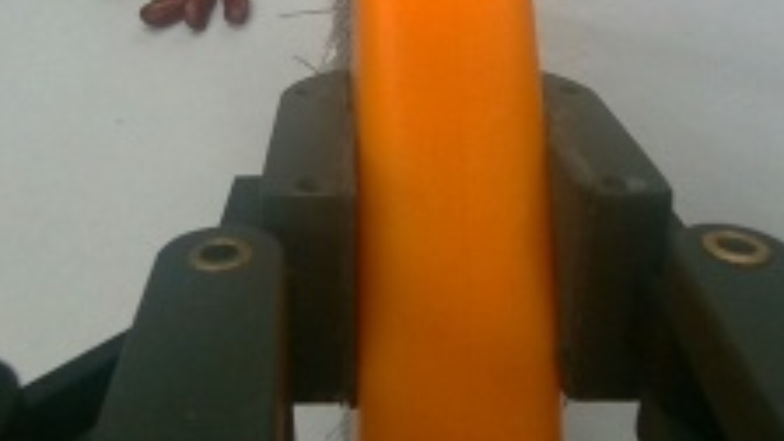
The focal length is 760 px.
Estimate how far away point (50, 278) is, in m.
0.196
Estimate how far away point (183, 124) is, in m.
0.214
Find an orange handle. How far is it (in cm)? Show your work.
Pixel: (456, 369)
Edges: (358, 143), (544, 143)
Span in pixels = 544 - 358 = 186 px
True span ≈ 2.0 cm
Distance = focal length * true span / span in pixels = 760 * 2.0 / 186 = 8.2 cm
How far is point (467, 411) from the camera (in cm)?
7.8
